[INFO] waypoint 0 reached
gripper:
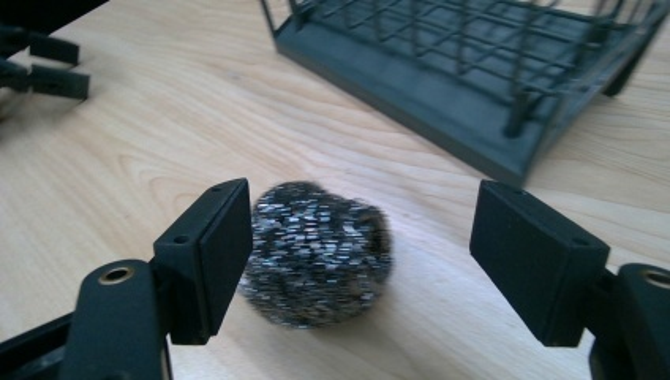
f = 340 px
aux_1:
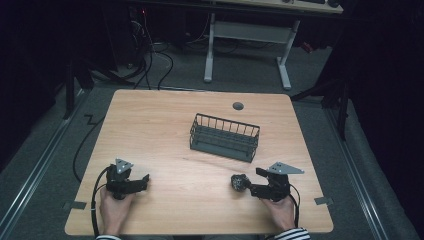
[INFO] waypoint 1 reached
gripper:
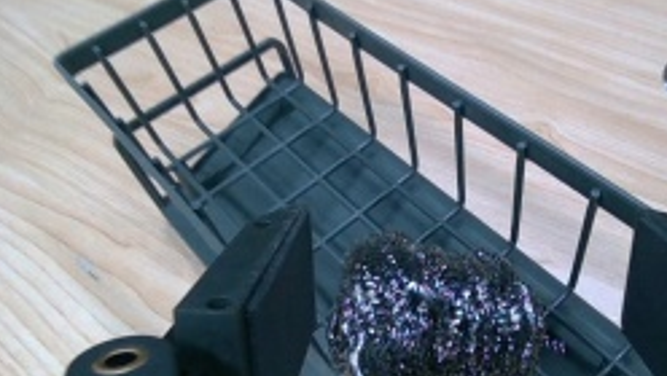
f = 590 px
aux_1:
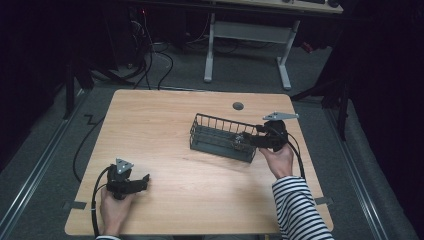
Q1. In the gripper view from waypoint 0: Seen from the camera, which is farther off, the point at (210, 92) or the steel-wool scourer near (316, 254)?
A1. The point at (210, 92)

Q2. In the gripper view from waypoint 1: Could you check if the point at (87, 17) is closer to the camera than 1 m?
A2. Yes

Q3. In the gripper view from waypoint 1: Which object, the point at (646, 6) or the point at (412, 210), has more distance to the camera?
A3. The point at (646, 6)

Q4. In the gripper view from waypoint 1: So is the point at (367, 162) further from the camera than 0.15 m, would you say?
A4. Yes

